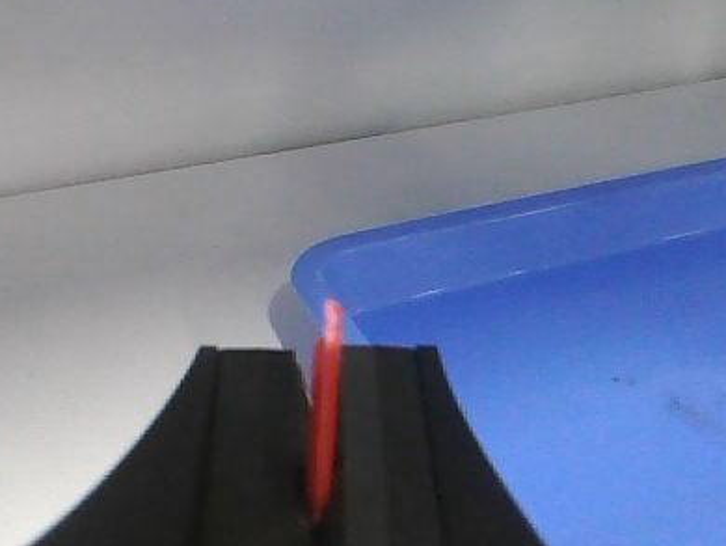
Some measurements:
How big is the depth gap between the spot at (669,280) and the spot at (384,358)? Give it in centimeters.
33.0 cm

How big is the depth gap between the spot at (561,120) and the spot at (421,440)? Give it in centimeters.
53.7 cm

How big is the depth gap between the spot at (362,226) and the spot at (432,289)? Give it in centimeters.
7.0 cm

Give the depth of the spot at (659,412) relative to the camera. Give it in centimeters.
36.0 cm

